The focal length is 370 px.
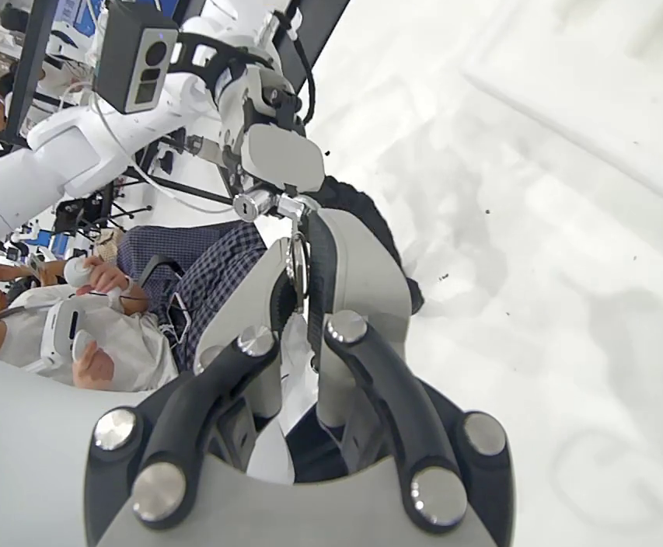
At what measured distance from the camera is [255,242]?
96.3cm

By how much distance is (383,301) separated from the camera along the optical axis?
10.3 centimetres

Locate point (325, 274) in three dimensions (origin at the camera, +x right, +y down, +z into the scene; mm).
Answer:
(-3, 0, 108)

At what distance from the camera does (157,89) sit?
0.808 ft

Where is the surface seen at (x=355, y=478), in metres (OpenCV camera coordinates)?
(0.004, 0.034, 0.066)

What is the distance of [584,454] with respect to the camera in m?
0.313

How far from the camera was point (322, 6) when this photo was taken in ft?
3.365

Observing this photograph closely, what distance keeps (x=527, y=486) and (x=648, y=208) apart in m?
0.257

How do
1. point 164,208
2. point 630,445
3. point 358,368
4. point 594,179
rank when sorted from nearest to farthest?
point 358,368 → point 630,445 → point 594,179 → point 164,208

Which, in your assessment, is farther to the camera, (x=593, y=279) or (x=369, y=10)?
(x=369, y=10)

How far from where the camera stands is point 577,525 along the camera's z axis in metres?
0.308

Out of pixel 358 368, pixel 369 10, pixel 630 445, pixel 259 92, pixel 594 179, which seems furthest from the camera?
pixel 369 10

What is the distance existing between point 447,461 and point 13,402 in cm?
42.2

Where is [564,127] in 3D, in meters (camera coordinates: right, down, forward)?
(0.201, -0.126, 0.313)

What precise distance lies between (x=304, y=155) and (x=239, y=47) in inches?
5.32

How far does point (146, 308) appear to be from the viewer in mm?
1081

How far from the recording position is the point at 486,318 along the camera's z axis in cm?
38.6

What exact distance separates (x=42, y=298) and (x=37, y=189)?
25.19 inches

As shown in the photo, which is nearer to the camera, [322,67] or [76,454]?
[76,454]

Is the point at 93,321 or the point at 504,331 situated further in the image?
the point at 93,321

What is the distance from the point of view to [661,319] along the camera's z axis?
0.284 m

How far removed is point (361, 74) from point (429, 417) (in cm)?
61.1

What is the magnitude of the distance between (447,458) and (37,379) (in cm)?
45.9
